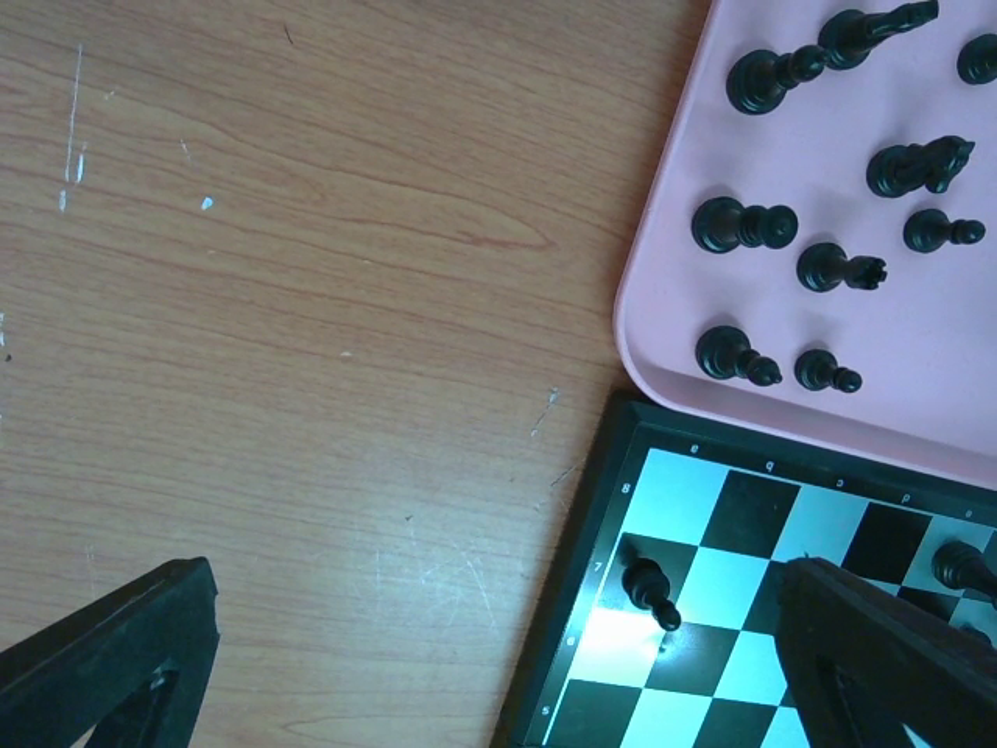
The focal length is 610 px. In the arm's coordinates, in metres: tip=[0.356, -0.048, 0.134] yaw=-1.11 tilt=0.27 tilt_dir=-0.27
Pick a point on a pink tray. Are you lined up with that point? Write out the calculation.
Pink tray: pixel (919, 335)
Where the gripper would land: (432, 397)
Error right in the image ≈ 0.189 m
Error up in the image ≈ 0.018 m
Image right, in the arm's axes = (cos(yaw), sin(yaw)) = (cos(-1.11), sin(-1.11)) = (0.445, -0.896)
Image up, in the arm's axes = (-sin(yaw), cos(yaw)) = (0.896, 0.445)
Move = error right × image right + error up × image up = 0.189 × (0.445, -0.896) + 0.018 × (0.896, 0.445) = (0.100, -0.161) m
Goal = tip + move = (0.356, -0.048) + (0.100, -0.161) = (0.456, -0.209) m
Distance to move = √(0.100² + (-0.161)²) = 0.190 m
Lined up (within 0.02 m)? 0.190 ≥ 0.02, so no
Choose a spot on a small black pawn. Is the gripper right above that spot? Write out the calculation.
Small black pawn: pixel (929, 229)
Where the gripper would land: (432, 397)
Error right in the image ≈ 0.178 m
Error up in the image ≈ 0.058 m
Image right, in the arm's axes = (cos(yaw), sin(yaw)) = (cos(-1.11), sin(-1.11)) = (0.445, -0.896)
Image up, in the arm's axes = (-sin(yaw), cos(yaw)) = (0.896, 0.445)
Move = error right × image right + error up × image up = 0.178 × (0.445, -0.896) + 0.058 × (0.896, 0.445) = (0.131, -0.134) m
Goal = tip + move = (0.356, -0.048) + (0.131, -0.134) = (0.487, -0.182) m
Distance to move = √(0.131² + (-0.134)²) = 0.187 m
Lined up (within 0.02 m)? 0.187 ≥ 0.02, so no
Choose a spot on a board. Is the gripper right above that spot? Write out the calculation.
Board: pixel (722, 502)
Where the gripper would land: (432, 397)
Error right in the image ≈ 0.104 m
Error up in the image ≈ -0.040 m
Image right, in the arm's axes = (cos(yaw), sin(yaw)) = (cos(-1.11), sin(-1.11)) = (0.445, -0.896)
Image up, in the arm's axes = (-sin(yaw), cos(yaw)) = (0.896, 0.445)
Move = error right × image right + error up × image up = 0.104 × (0.445, -0.896) + (-0.040) × (0.896, 0.445) = (0.010, -0.111) m
Goal = tip + move = (0.356, -0.048) + (0.010, -0.111) = (0.366, -0.159) m
Distance to move = √(0.010² + (-0.111)²) = 0.111 m
Lined up (within 0.02 m)? 0.111 ≥ 0.02, so no
